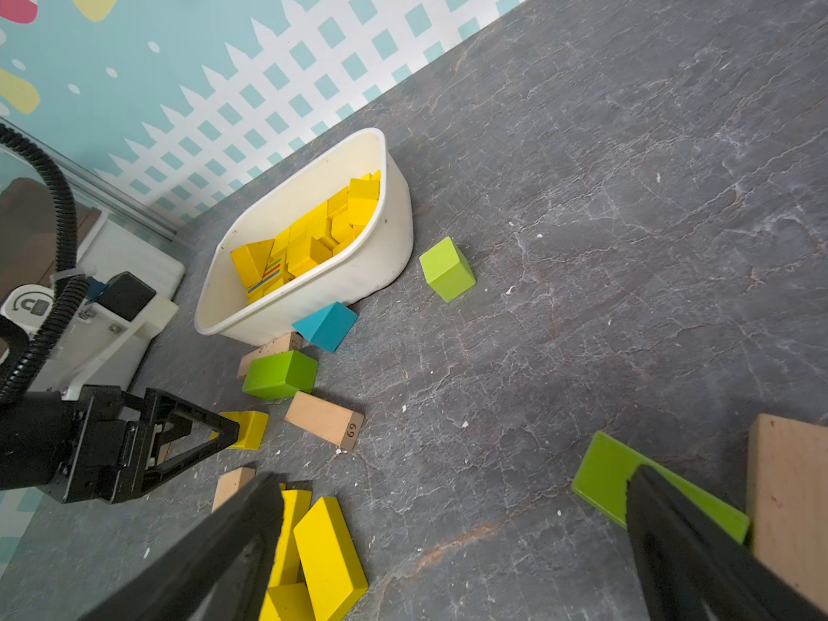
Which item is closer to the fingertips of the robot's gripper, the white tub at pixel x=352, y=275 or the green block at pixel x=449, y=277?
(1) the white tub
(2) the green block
2
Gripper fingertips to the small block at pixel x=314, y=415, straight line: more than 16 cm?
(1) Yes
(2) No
1
